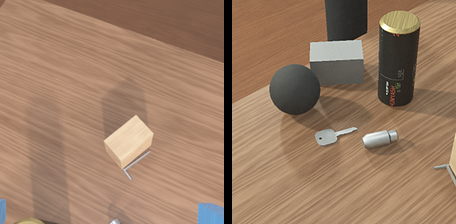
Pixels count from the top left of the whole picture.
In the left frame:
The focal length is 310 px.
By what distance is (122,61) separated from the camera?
1.824 ft

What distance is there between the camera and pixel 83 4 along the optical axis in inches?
62.95

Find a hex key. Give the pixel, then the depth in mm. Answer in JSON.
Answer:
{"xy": [133, 163], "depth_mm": 481}

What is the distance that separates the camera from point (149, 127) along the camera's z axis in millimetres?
505

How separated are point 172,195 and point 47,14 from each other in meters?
0.405

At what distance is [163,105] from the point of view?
1.702 feet

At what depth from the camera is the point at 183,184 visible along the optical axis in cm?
46.9

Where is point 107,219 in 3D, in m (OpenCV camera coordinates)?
(-0.006, 0.158, 0.455)

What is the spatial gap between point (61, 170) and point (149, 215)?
0.493 feet

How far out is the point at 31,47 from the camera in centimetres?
57.8

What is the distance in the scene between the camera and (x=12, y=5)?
61.9 centimetres

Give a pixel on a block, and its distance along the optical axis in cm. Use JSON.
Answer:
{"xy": [129, 142], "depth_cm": 43.7}

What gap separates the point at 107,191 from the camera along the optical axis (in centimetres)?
47.1

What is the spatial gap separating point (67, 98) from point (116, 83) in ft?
0.287

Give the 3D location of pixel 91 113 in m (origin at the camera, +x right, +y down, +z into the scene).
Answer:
(-0.034, 0.003, 0.521)
